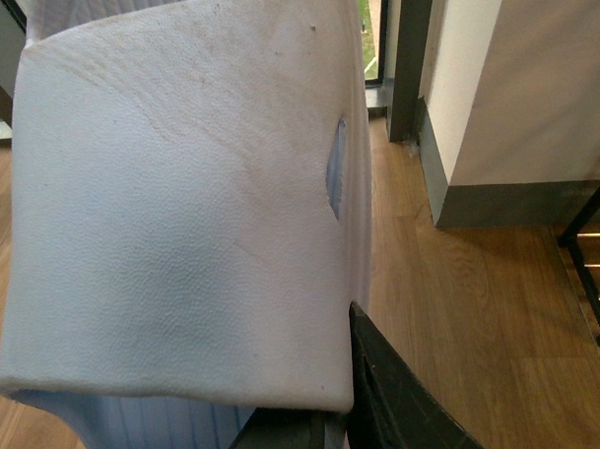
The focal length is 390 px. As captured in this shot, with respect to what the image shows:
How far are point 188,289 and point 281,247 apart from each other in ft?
0.06

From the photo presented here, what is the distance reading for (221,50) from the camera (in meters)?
0.07

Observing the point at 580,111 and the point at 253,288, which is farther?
the point at 580,111

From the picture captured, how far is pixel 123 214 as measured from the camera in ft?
0.21

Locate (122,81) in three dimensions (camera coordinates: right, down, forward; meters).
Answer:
(-0.031, -0.025, 0.069)

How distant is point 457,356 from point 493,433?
4.13 inches

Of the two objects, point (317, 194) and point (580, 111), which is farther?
point (580, 111)

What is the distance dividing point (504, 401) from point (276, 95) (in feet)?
1.97

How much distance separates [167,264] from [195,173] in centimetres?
1.5

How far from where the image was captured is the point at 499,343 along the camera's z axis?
57.7cm

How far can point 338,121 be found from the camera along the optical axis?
0.08 meters

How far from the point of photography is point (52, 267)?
6.5 centimetres

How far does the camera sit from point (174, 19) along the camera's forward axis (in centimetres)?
7.1

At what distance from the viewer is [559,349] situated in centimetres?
56.2

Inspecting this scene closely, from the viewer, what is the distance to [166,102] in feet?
0.22

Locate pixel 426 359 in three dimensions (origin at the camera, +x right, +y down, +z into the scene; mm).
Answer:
(185, 199, 573)

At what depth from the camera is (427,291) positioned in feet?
2.11

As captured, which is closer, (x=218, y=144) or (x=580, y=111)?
(x=218, y=144)

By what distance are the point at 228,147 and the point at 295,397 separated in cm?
4.1

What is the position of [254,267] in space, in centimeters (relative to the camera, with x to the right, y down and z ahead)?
(-0.7, 0.7, 6.4)
